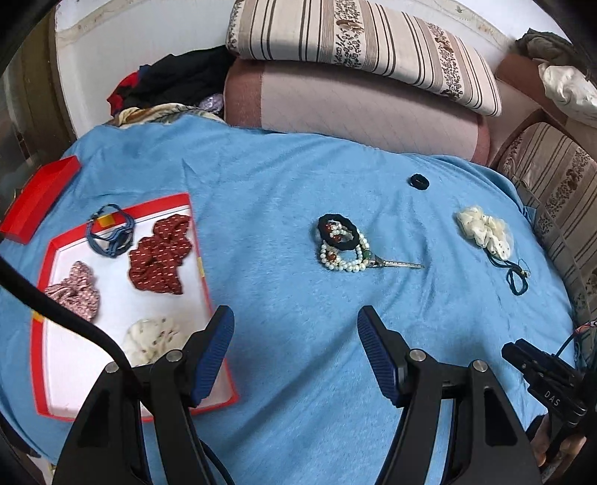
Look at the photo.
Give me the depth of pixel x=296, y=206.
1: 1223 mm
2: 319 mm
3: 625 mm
2
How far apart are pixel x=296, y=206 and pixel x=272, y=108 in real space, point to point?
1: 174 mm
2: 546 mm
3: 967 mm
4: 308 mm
4
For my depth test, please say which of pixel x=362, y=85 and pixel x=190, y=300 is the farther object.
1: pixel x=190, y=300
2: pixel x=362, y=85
2
